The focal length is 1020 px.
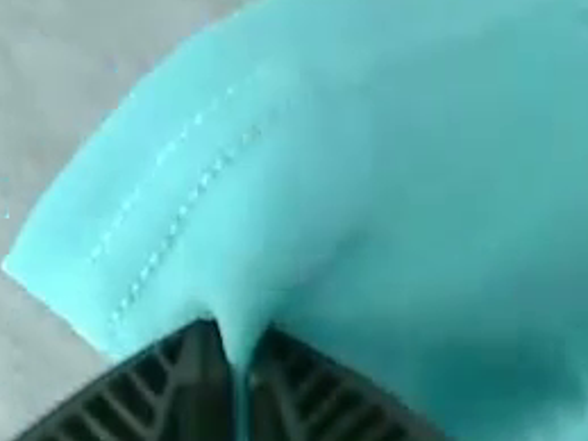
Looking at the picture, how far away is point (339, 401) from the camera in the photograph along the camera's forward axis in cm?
11.7

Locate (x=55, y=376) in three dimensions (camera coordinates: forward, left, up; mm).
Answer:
(321, 74, -48)

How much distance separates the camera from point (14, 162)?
1.096ft

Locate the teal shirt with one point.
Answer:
(480, 157)

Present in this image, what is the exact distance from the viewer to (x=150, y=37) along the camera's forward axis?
323mm

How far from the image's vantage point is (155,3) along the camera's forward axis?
12.73 inches

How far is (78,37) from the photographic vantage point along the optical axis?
1.086ft

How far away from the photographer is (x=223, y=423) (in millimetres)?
123

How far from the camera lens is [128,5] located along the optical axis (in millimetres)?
326

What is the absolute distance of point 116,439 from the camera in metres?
0.108
